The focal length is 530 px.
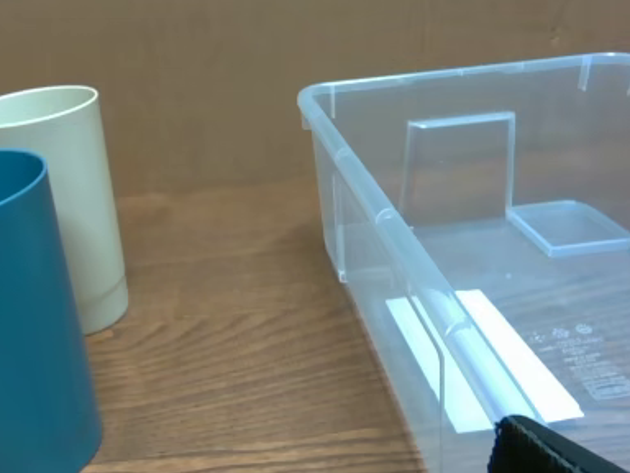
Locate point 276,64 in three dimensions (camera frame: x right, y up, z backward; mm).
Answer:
(-42, 180, -561)

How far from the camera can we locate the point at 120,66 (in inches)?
20.77

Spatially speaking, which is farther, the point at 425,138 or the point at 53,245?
the point at 425,138

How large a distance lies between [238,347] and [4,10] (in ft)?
1.32

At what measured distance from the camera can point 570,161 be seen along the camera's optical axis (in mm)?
497

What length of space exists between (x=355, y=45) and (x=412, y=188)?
7.30 inches

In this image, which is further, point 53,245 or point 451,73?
point 451,73

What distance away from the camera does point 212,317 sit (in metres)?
0.39

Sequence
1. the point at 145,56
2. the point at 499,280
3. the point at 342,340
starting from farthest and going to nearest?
the point at 145,56 > the point at 499,280 > the point at 342,340

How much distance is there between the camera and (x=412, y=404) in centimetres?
27.9

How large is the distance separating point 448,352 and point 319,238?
0.32 m

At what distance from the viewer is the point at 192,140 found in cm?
58.2

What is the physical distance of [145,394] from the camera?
1.067 ft

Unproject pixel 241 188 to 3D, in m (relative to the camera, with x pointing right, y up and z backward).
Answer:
(-0.084, 0.055, -0.599)

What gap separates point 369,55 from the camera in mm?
577

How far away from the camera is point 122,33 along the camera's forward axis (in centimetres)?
51.2

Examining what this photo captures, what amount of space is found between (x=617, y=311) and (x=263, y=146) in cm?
36.9

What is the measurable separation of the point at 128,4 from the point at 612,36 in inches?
20.16

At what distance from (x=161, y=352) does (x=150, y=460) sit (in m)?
0.09

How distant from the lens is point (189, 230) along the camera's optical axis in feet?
1.69

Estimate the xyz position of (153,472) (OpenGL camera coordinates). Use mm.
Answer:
(-87, -128, -276)

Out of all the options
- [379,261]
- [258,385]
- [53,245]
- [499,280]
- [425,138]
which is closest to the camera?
[53,245]

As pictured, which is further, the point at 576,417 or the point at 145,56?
the point at 145,56
